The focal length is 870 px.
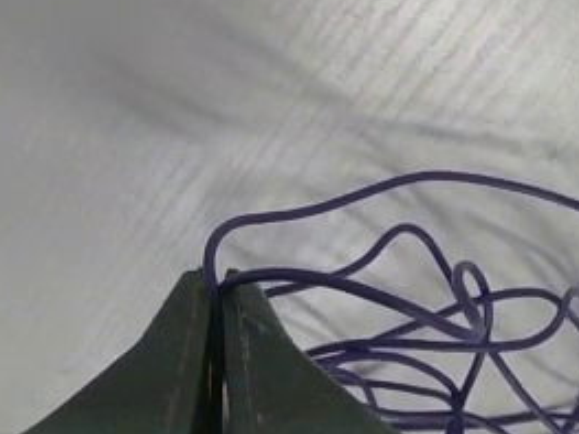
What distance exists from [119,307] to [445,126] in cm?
8.1

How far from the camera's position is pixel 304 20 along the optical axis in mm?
166

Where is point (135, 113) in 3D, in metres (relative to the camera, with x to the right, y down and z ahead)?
(-0.031, -0.021, 0.172)

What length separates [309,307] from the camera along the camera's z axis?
0.651ft

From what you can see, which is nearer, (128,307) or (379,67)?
(379,67)

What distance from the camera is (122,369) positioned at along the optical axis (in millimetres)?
98

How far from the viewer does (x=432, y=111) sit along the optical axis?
17.8cm

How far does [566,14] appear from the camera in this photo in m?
0.171

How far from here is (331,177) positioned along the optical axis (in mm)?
183

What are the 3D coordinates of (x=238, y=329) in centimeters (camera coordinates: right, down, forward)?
(-0.7, 1.4, 11.2)

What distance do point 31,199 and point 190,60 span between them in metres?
0.045

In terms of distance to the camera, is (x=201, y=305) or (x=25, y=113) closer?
(x=201, y=305)

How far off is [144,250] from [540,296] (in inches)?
3.58

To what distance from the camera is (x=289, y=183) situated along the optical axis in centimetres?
18.3

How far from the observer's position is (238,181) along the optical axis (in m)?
0.181

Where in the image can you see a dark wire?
(465,353)

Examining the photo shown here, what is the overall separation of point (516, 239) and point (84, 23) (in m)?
0.104

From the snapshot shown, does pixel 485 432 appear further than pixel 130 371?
Yes
